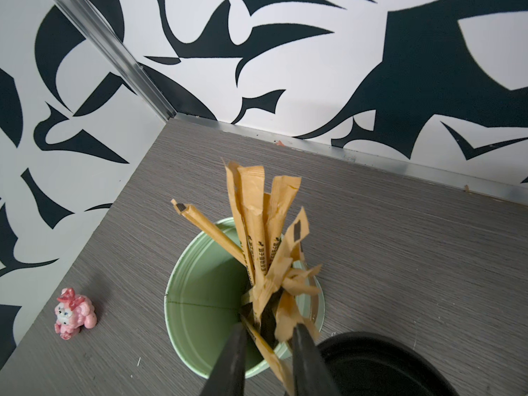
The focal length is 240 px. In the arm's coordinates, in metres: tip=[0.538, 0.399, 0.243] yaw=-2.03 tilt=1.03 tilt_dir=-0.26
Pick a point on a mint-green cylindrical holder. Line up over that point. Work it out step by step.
Mint-green cylindrical holder: pixel (203, 308)
Spot straight below the gripper: (333, 345)
Gap right in the picture ≈ -0.094 m
Gap up in the picture ≈ 0.024 m
Picture right, in the arm's axes = (cos(yaw), sin(yaw)) = (cos(-2.03), sin(-2.03)) = (-0.443, -0.896)
Picture up, in the arm's axes = (-sin(yaw), cos(yaw)) = (0.896, -0.443)
Move = gap right * picture right + gap up * picture up = -0.094 * (-0.443, -0.896) + 0.024 * (0.896, -0.443) = (0.063, 0.074) m
New position = tip + move = (0.538, 0.399) + (0.063, 0.074) = (0.601, 0.473) m
Length of the move = sqrt(0.063^2 + 0.074^2) = 0.097 m
Lined up before the move (within 0.02 m)? 0.097 >= 0.02, so no
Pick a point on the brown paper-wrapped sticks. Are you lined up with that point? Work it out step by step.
Brown paper-wrapped sticks: pixel (258, 220)
Spot straight below the gripper: (333, 345)
Gap right in the picture ≈ -0.014 m
Gap up in the picture ≈ 0.055 m
Picture right, in the arm's axes = (cos(yaw), sin(yaw)) = (cos(-2.03), sin(-2.03)) = (-0.443, -0.896)
Picture up, in the arm's axes = (-sin(yaw), cos(yaw)) = (0.896, -0.443)
Move = gap right * picture right + gap up * picture up = -0.014 * (-0.443, -0.896) + 0.055 * (0.896, -0.443) = (0.055, -0.012) m
New position = tip + move = (0.538, 0.399) + (0.055, -0.012) = (0.593, 0.387) m
Length of the move = sqrt(0.055^2 + (-0.012)^2) = 0.056 m
Lined up (within 0.02 m)? 0.056 >= 0.02, so no
